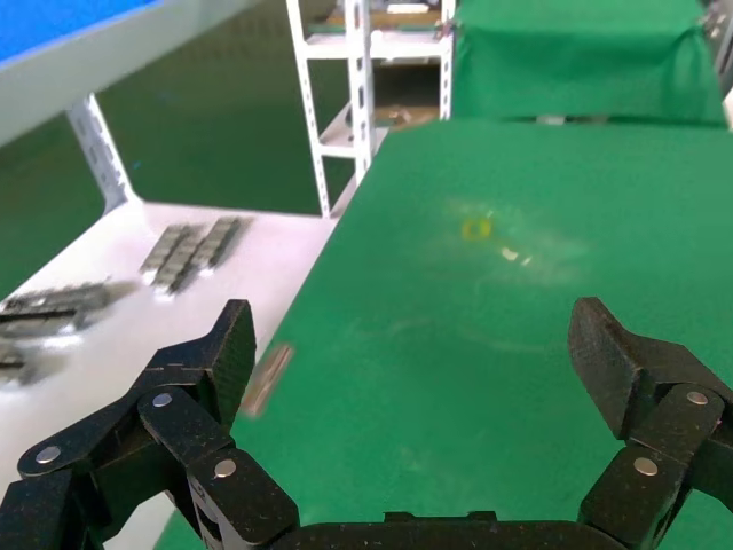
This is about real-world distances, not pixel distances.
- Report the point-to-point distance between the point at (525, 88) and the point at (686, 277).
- The distance separating the point at (525, 88) and the point at (686, 277) is roughly 95.4 cm.
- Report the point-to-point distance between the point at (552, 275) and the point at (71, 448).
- The distance separating the point at (552, 275) and the point at (71, 448) is roughly 47.2 cm.
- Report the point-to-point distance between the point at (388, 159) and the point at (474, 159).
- The distance separating the point at (388, 159) and the point at (474, 159) is roughly 11.9 cm.
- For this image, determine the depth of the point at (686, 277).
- From the viewpoint of this photo, the point at (686, 277) is 48.0 cm away.
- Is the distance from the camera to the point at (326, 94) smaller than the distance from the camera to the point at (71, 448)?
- no
